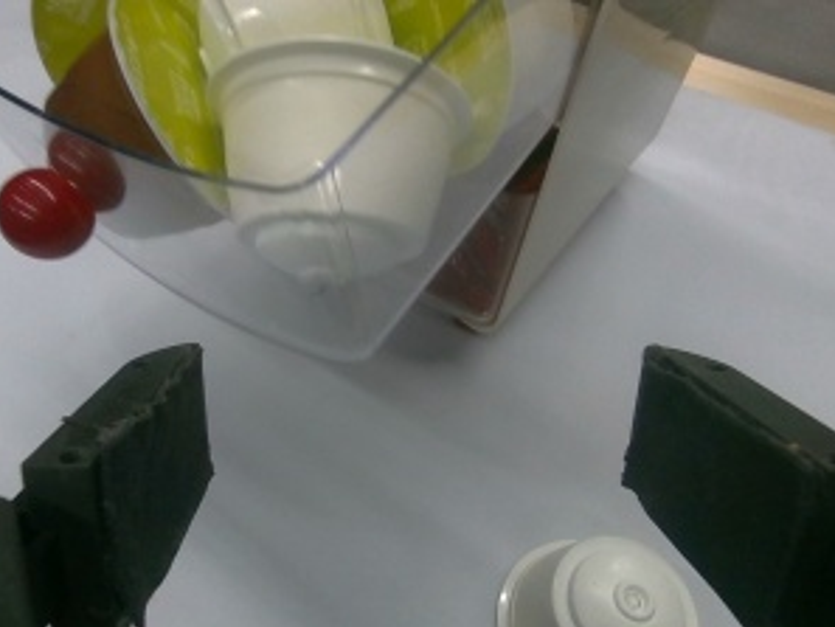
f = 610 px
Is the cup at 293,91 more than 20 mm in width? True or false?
True
